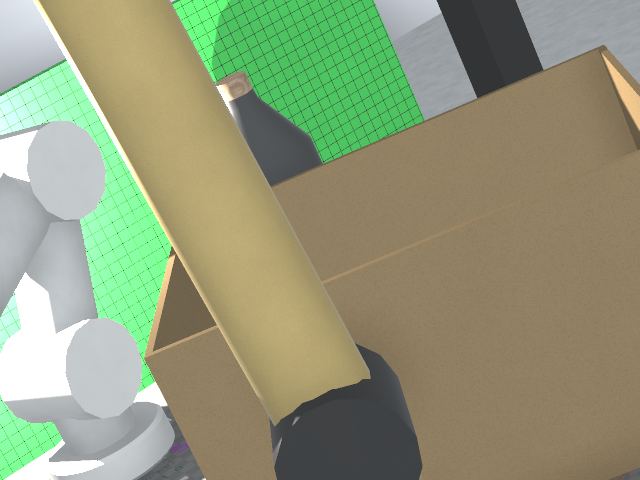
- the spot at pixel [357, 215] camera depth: 139 cm
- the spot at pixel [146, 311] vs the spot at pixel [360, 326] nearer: The spot at pixel [360, 326]
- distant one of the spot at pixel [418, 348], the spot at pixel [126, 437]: The spot at pixel [126, 437]
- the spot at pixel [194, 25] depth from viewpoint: 172 cm
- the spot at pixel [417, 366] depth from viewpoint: 112 cm
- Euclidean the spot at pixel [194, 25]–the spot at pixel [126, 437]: 47 cm
